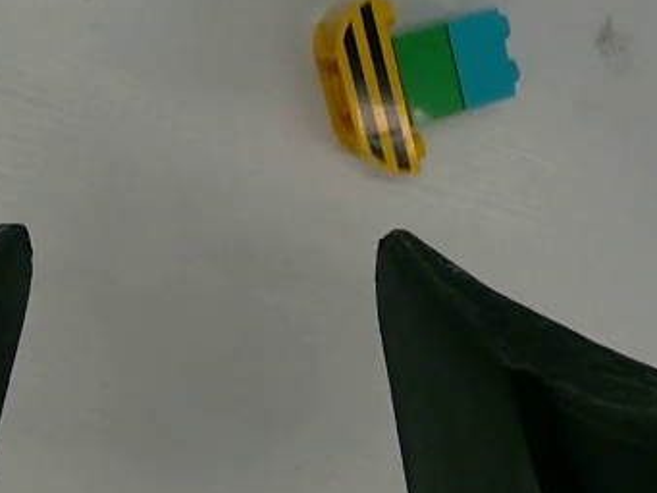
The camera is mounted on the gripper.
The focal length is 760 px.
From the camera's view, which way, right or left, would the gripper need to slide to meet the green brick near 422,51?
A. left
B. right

B. right

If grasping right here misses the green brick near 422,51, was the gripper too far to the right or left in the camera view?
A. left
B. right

A. left

